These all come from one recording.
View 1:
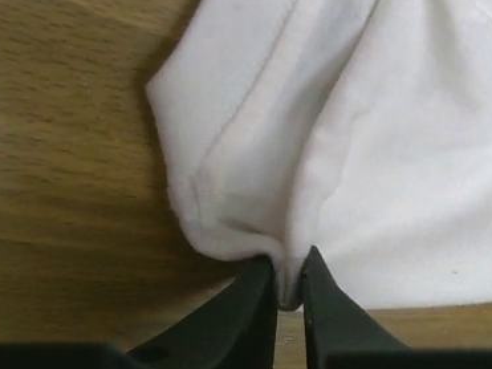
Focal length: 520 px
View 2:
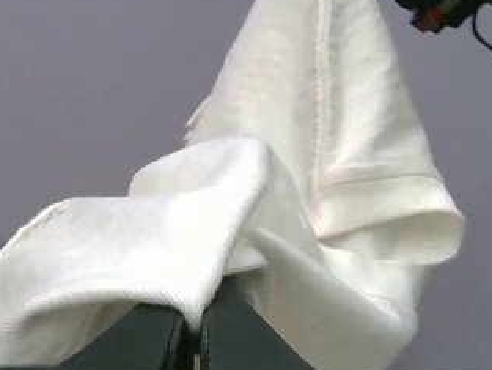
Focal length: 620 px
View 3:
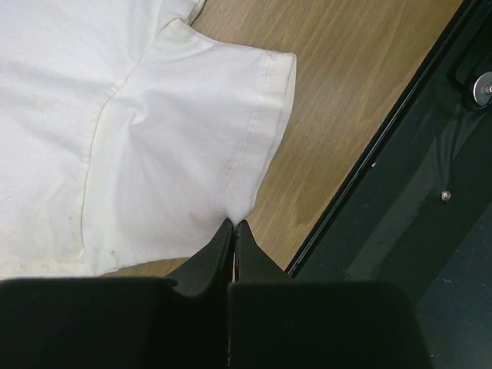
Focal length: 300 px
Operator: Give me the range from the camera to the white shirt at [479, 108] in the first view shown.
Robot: Roughly 15.2 cm
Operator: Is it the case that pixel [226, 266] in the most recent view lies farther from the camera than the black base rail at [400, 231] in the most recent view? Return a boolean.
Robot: False
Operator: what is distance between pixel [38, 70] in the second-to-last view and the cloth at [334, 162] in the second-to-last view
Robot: Roughly 73.3 cm
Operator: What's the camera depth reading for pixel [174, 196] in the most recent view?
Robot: Roughly 22.2 cm
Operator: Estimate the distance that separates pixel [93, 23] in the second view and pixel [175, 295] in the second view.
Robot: Roughly 77.8 cm
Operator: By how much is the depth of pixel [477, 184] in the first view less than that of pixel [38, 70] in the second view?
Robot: 72.3 cm
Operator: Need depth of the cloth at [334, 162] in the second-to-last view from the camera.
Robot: Roughly 25.3 cm
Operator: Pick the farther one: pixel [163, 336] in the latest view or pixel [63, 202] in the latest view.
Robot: Pixel [63, 202] in the latest view
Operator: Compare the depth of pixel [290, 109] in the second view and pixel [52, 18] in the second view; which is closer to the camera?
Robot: Pixel [290, 109] in the second view
